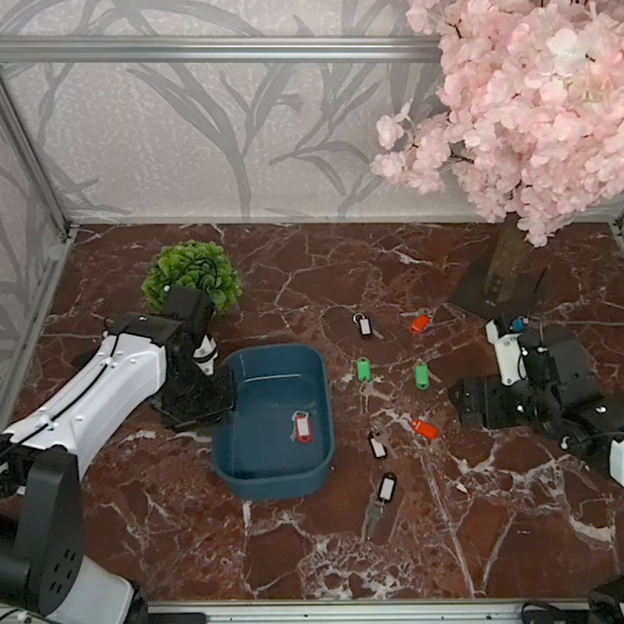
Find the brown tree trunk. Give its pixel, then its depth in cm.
(499, 285), 105.4 cm
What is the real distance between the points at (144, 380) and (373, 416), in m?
0.47
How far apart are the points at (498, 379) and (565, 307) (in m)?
0.41
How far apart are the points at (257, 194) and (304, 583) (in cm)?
72.6
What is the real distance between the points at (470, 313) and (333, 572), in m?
0.50
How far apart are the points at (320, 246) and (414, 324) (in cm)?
25.7
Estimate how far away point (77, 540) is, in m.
0.48
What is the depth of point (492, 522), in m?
0.85
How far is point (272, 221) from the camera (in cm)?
124.6
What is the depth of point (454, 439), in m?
0.93
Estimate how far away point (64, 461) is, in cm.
44.9
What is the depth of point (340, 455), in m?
0.92
